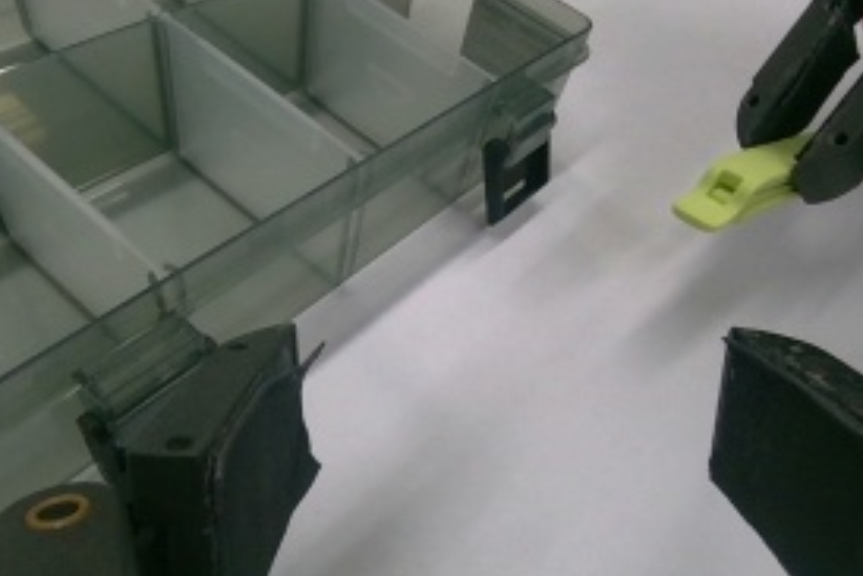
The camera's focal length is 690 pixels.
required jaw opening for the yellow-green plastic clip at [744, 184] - 16mm.
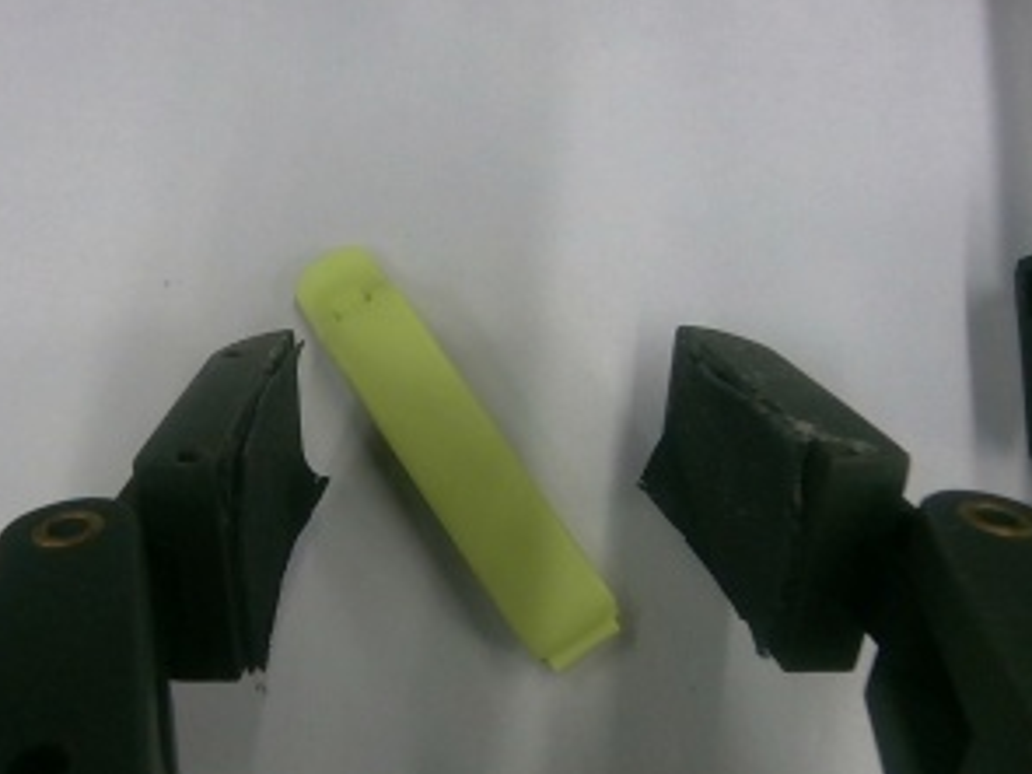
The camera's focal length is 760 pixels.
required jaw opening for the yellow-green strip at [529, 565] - 12mm.
